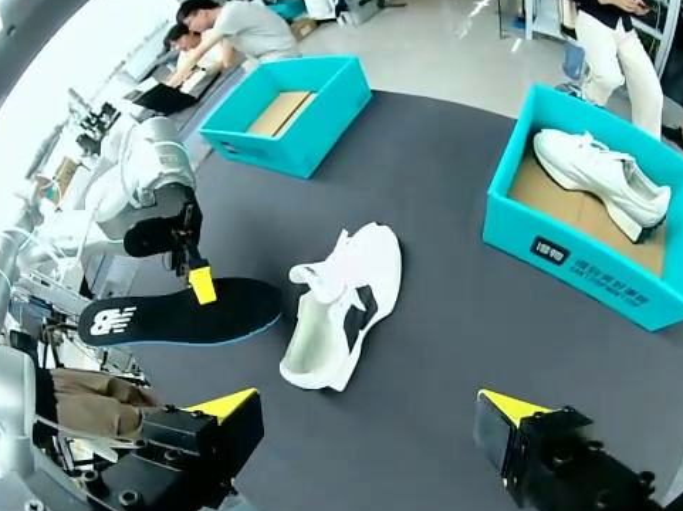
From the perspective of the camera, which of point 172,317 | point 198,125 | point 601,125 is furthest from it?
point 198,125

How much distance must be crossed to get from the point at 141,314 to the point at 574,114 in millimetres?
730

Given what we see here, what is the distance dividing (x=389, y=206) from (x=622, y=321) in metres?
0.48

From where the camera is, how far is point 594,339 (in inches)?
13.00

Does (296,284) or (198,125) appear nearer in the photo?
(296,284)

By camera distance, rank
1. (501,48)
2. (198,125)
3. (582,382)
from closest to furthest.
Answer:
(582,382) → (198,125) → (501,48)

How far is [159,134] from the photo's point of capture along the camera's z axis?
1.323 ft

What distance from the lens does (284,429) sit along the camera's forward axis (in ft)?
1.52

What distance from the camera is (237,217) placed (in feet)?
2.33

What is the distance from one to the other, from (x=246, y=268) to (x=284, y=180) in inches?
8.91

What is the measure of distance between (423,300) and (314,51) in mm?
3122

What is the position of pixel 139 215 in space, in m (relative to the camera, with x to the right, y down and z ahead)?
(-0.257, -0.058, 0.315)

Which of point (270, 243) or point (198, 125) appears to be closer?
point (270, 243)

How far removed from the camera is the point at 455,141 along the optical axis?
564 mm

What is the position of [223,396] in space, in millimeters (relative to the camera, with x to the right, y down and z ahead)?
(-252, 283, 535)

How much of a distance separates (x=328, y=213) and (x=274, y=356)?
0.985 feet

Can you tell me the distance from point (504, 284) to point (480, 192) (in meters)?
0.18

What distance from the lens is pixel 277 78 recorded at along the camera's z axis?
82.6cm

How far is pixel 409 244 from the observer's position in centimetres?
51.2

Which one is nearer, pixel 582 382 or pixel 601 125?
pixel 582 382

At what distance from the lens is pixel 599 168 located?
339 mm

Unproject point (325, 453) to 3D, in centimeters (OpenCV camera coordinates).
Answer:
(-3.4, 32.9, 42.0)

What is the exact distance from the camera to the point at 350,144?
664 mm
